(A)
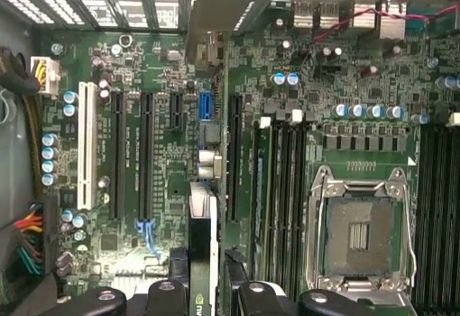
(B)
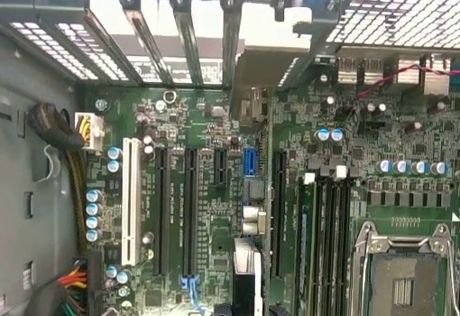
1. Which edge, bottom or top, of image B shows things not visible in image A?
top
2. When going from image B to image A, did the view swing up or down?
down
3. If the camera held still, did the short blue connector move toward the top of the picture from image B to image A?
yes
